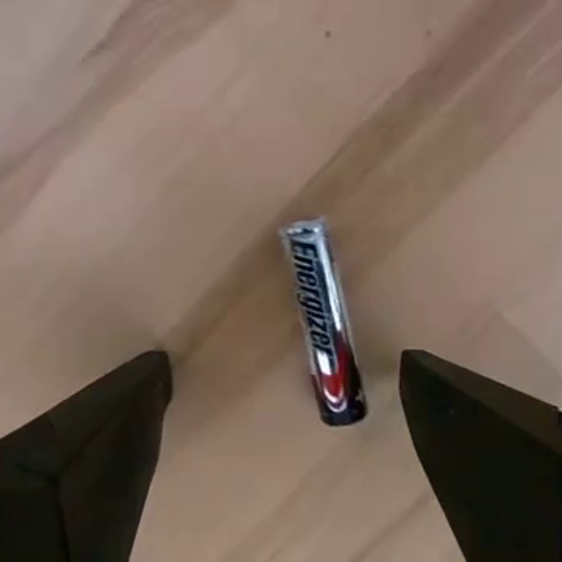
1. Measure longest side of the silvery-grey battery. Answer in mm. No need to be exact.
I'd guess 36 mm.
